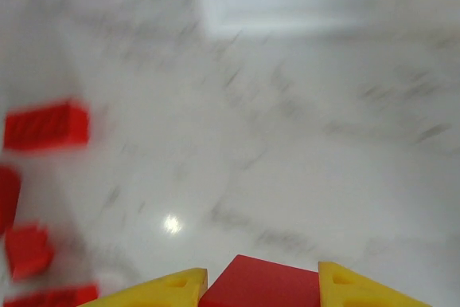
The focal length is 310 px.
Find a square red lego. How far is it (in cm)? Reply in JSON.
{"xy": [263, 304], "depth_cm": 7.1}
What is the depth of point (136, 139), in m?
0.240
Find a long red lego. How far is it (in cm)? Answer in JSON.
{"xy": [9, 176], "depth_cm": 25.2}
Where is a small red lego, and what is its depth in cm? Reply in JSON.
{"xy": [53, 126], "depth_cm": 23.6}
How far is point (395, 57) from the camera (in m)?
0.201
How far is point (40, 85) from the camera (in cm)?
27.5
